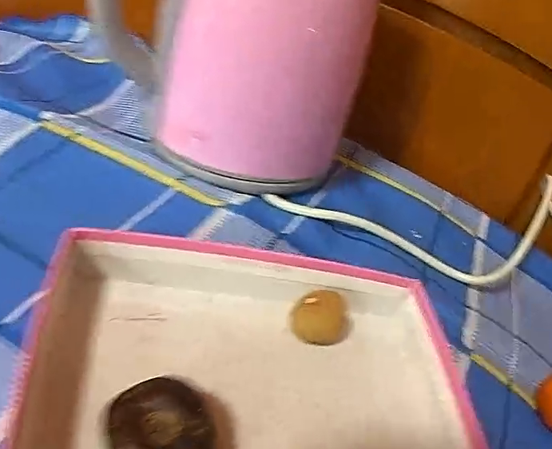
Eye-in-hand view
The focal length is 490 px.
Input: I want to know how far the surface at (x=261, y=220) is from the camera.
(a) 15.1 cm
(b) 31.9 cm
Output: b
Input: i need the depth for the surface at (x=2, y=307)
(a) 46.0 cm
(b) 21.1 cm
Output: b
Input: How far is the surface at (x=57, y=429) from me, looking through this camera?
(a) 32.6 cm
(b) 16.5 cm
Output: b
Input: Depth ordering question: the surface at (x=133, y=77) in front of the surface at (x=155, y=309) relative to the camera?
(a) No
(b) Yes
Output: a
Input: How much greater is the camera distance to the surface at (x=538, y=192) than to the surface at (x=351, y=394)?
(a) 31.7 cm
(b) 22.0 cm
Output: b
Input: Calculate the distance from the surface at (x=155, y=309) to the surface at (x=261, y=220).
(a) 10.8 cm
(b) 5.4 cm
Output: a
